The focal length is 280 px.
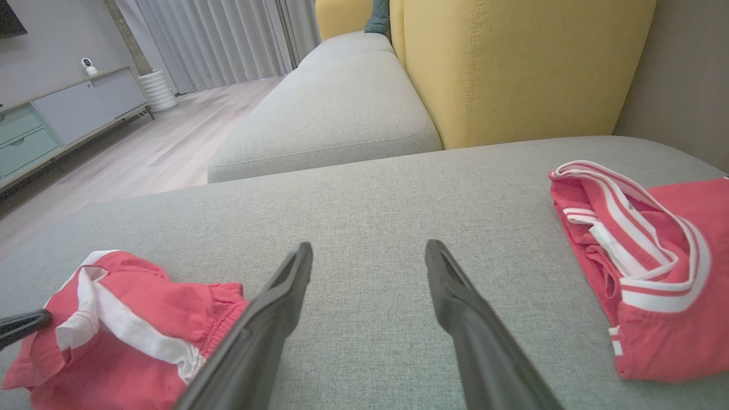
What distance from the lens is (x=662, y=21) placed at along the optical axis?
40.4 centimetres

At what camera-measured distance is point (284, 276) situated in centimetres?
9.1

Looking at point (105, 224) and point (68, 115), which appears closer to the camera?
point (105, 224)

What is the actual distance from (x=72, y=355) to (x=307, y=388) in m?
0.152

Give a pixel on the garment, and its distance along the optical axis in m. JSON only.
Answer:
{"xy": [142, 319], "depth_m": 0.173}

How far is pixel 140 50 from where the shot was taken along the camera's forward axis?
2.692 m

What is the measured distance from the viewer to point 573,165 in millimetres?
240

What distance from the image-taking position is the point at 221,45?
3.236 metres

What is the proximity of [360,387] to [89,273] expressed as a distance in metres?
0.248

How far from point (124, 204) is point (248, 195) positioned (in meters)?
0.274

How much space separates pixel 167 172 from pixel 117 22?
7.420 feet

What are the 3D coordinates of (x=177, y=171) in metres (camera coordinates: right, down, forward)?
(-1.037, -0.311, 1.534)

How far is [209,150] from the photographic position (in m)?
1.724

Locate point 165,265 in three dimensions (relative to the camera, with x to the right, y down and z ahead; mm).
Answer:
(-221, 42, 306)

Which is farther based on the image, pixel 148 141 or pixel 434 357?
pixel 148 141

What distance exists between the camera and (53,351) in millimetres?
178

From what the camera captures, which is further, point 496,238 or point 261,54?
point 261,54

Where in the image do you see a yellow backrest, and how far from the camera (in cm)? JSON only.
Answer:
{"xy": [512, 69], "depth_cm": 45.0}

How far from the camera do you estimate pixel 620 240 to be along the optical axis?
200 mm
